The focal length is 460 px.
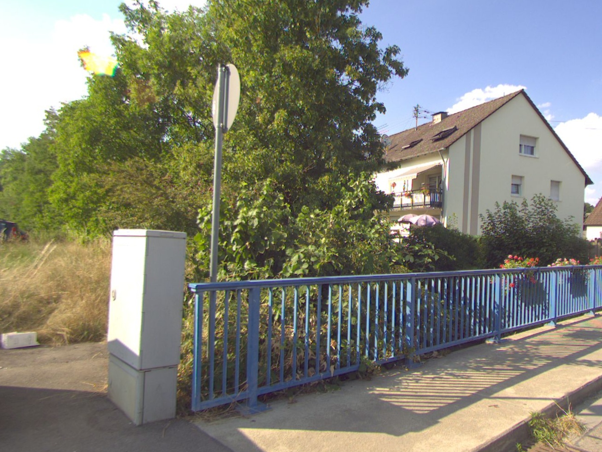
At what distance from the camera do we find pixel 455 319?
1673cm

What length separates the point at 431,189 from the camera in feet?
100

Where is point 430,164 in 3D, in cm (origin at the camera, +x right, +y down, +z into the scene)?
(796, -364, 2741)

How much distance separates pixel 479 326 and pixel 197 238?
13181 mm

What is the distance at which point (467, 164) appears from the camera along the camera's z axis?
27.0 metres

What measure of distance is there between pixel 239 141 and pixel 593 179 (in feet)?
95.6

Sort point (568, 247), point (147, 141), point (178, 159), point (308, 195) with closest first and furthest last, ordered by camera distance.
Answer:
point (308, 195)
point (178, 159)
point (568, 247)
point (147, 141)

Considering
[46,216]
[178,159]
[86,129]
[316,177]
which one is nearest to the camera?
[178,159]

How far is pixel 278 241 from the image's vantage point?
598 cm

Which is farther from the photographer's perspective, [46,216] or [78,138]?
[46,216]

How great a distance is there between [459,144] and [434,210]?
14.9 feet

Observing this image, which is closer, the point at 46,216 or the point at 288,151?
the point at 288,151

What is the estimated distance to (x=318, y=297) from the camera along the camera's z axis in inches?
197

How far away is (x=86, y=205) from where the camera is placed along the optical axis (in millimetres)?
17352

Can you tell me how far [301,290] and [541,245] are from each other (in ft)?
54.3

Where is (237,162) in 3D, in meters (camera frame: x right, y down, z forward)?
(-1.59, -1.57, 11.90)

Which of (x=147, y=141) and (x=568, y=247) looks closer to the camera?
(x=568, y=247)

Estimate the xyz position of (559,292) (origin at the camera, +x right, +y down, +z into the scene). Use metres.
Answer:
(4.46, 1.10, 7.48)

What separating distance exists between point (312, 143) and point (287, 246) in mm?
10341

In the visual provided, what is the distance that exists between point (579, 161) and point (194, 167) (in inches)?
1137

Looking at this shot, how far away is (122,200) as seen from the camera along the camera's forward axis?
387 inches

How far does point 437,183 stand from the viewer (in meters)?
29.5

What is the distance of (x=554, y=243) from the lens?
17.5m
